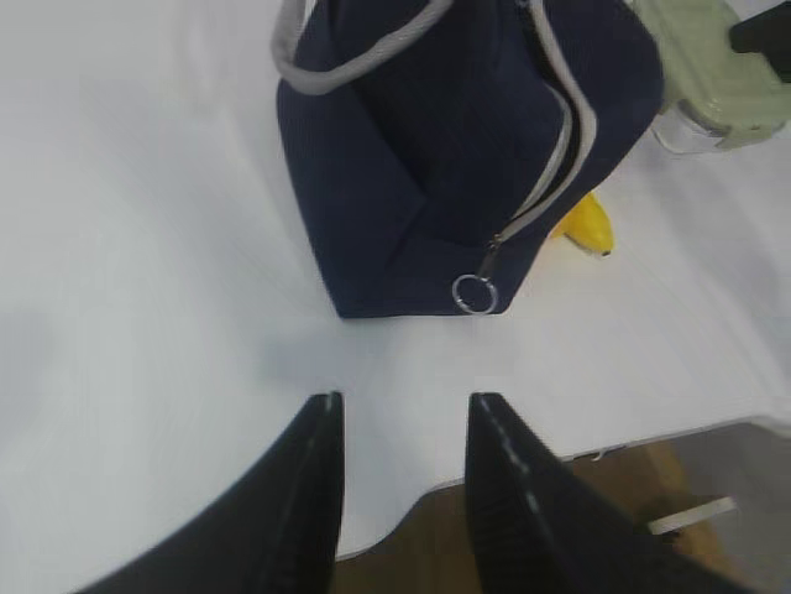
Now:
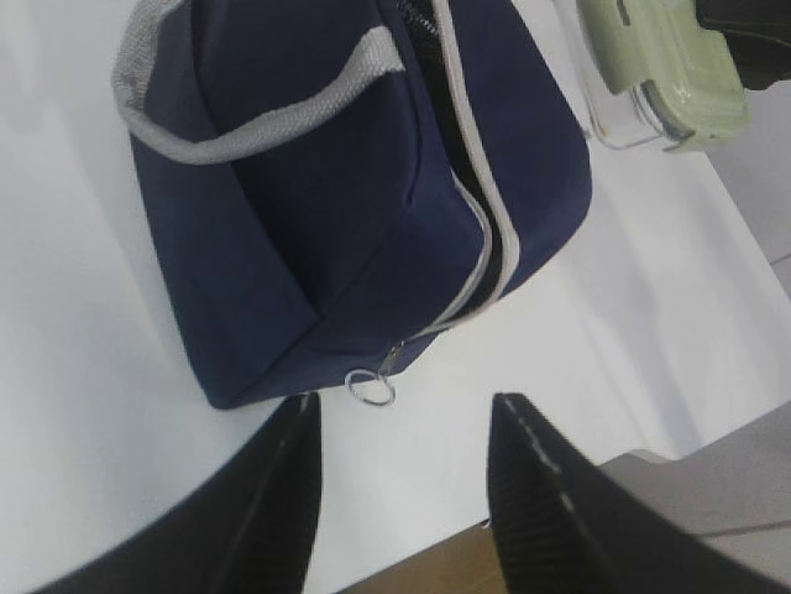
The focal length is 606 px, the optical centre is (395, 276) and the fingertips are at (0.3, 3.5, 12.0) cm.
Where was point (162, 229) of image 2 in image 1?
[298, 160]
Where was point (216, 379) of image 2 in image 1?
[342, 281]
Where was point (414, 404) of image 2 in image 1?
[526, 328]
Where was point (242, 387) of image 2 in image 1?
[364, 289]
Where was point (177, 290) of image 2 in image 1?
[307, 204]
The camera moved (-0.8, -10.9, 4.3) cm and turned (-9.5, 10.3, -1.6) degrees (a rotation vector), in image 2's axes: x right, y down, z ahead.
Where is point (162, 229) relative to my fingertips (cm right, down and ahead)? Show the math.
Same point in image 1: (298, 160)
Lens distortion: small
Without the rotation = (298, 160) rotated by (9.5, -10.3, 1.6) degrees = (179, 38)
Disparity in y = 38 - 229 = -191 px
Pixels from centre = 38 - 276 = -238 px
Depth = (focal length * move down - pixels from centre * move ahead) / disparity = (606 * (-10.9) - (-238) * 4.3) / (-191) = (-6605.4 - (-1023.4)) / (-191) = -5582 / (-191) = 29.2 cm
Right of the camera = (x - centre x) * depth / focal length = (162 - 395) * 29.2 / 606 = -11.2 cm
Down from the camera = (y - centre y) * depth / focal length = (229 - 276) * 29.2 / 606 = -2.3 cm
Offset = (right, down, depth) - fingertips = (-11.2, -2.3, 29.2) - (0.3, 3.5, 12.0) = (-11.5, -5.8, 17.2) cm
Between the fingers? no
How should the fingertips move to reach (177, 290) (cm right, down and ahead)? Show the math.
Same point in image 1: (307, 204)
Lens distortion: small
Without the rotation = (307, 204) rotated by (9.5, -10.3, 1.6) degrees = (190, 89)
Disparity in y = 89 - 290 = -201 px
Pixels from centre = 89 - 276 = -187 px
Depth = (focal length * move down - pixels from centre * move ahead) / disparity = (606 * (-10.9) - (-187) * 4.3) / (-201) = (-6605.4 - (-804.1)) / (-201) = -5801.3 / (-201) = 28.9 cm
Right of the camera = (x - centre x) * depth / focal length = (177 - 395) * 28.9 / 606 = -10.4 cm
Down from the camera = (y - centre y) * depth / focal length = (290 - 276) * 28.9 / 606 = 0.7 cm
Offset = (right, down, depth) - fingertips = (-10.4, 0.7, 28.9) - (0.3, 3.5, 12.0) = (-10.7, -2.8, 16.9) cm
Between the fingers? no
